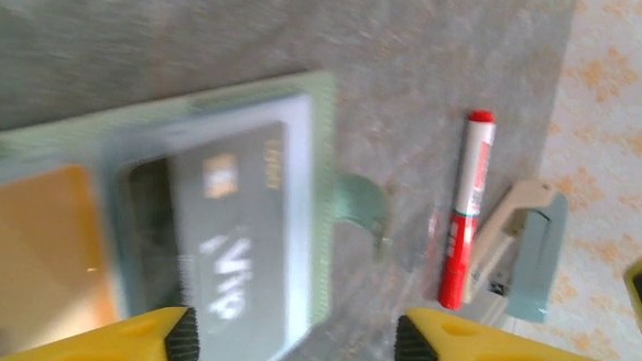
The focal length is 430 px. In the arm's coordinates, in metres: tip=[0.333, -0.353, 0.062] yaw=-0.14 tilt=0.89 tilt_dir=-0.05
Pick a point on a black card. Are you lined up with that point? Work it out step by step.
Black card: pixel (232, 221)
Where the gripper would land if lowered vertically: (190, 266)
Offset right in the image ~ 0.016 m
Offset up in the image ~ 0.006 m
Image right, in the arm's axes = (cos(yaw), sin(yaw)) = (cos(-0.14), sin(-0.14)) = (0.990, -0.140)
Image up, in the arm's axes = (-sin(yaw), cos(yaw)) = (0.140, 0.990)
Move = offset right * image right + offset up * image up = 0.016 * (0.990, -0.140) + 0.006 * (0.140, 0.990) = (0.017, 0.004) m
Goal = tip + move = (0.333, -0.353) + (0.017, 0.004) = (0.350, -0.349) m
Length of the move = sqrt(0.017**2 + 0.004**2) = 0.017 m
Lined up (within 0.02 m)? 0.017 < 0.02, so yes
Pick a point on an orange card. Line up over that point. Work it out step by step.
Orange card: pixel (21, 243)
Where the gripper would land if lowered vertically: (190, 266)
Offset right in the image ~ -0.035 m
Offset up in the image ~ 0.022 m
Image right, in the arm's axes = (cos(yaw), sin(yaw)) = (cos(-0.14), sin(-0.14)) = (0.990, -0.140)
Image up, in the arm's axes = (-sin(yaw), cos(yaw)) = (0.140, 0.990)
Move = offset right * image right + offset up * image up = -0.035 * (0.990, -0.140) + 0.022 * (0.140, 0.990) = (-0.032, 0.027) m
Goal = tip + move = (0.333, -0.353) + (-0.032, 0.027) = (0.301, -0.326) m
Length of the move = sqrt((-0.032)**2 + 0.027**2) = 0.042 m
Already lined up (within 0.02 m)? 0.042 >= 0.02, so no
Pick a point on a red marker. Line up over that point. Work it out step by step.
Red marker: pixel (464, 210)
Where the gripper would land if lowered vertically: (190, 266)
Offset right in the image ~ 0.212 m
Offset up in the image ~ -0.070 m (measured parallel to the ground, though from here the point appears above the landing spot)
Image right, in the arm's axes = (cos(yaw), sin(yaw)) = (cos(-0.14), sin(-0.14)) = (0.990, -0.140)
Image up, in the arm's axes = (-sin(yaw), cos(yaw)) = (0.140, 0.990)
Move = offset right * image right + offset up * image up = 0.212 * (0.990, -0.140) + (-0.070) * (0.140, 0.990) = (0.200, -0.099) m
Goal = tip + move = (0.333, -0.353) + (0.200, -0.099) = (0.533, -0.452) m
Length of the move = sqrt(0.200**2 + (-0.099)**2) = 0.223 m
Already lined up (within 0.02 m)? 0.223 >= 0.02, so no
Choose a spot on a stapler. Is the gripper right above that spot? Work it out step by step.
Stapler: pixel (524, 245)
Where the gripper would land if lowered vertically: (190, 266)
Offset right in the image ~ 0.289 m
Offset up in the image ~ -0.125 m (measured parallel to the ground, though from here the point appears above the landing spot)
Image right, in the arm's axes = (cos(yaw), sin(yaw)) = (cos(-0.14), sin(-0.14)) = (0.990, -0.140)
Image up, in the arm's axes = (-sin(yaw), cos(yaw)) = (0.140, 0.990)
Move = offset right * image right + offset up * image up = 0.289 * (0.990, -0.140) + (-0.125) * (0.140, 0.990) = (0.269, -0.164) m
Goal = tip + move = (0.333, -0.353) + (0.269, -0.164) = (0.602, -0.517) m
Length of the move = sqrt(0.269**2 + (-0.164)**2) = 0.315 m
Lined up (within 0.02 m)? 0.315 >= 0.02, so no
